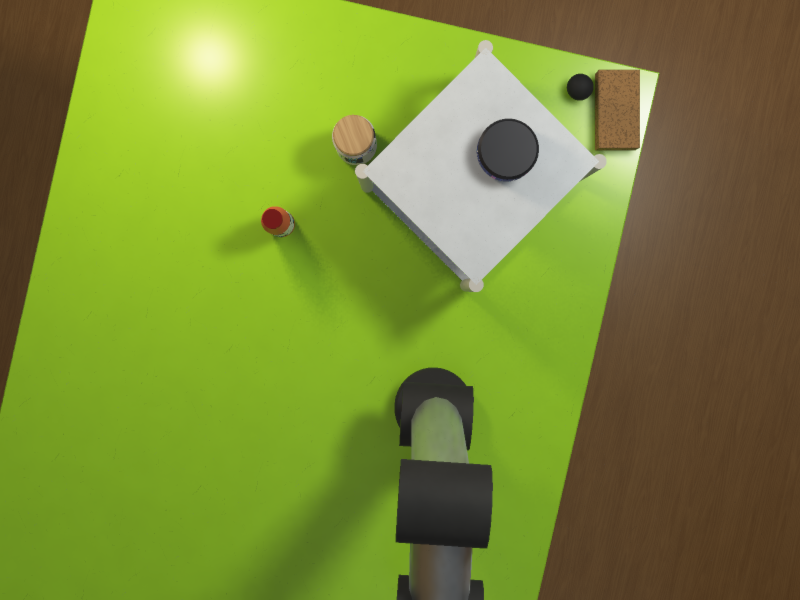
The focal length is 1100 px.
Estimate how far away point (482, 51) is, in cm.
155.7
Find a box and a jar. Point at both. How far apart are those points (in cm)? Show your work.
Box: pixel (617, 110), depth ≈ 175.5 cm
Jar: pixel (354, 139), depth ≈ 167.1 cm
Difference across the image ≈ 42.0 cm
Depth difference = 175.5 - 167.1 = 8.4 cm
Straight-line distance = √(difference across the image² + depth difference²) = √(42.0² + 8.4²) = 42.8 cm
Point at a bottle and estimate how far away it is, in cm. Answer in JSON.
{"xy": [277, 221], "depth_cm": 165.9}
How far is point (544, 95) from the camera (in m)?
1.79
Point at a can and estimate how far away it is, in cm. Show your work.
Pixel: (507, 149)
Edge pixels: (485, 172), (529, 127)
Size in pixels = √((529 - 485)² + (172 - 127)²) = 63 px
True size ≈ 8.7 cm
Distance = focal length × true size / size in pixels = 1100 × 8.7 / 63 = 151.9 cm
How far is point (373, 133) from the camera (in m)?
1.68
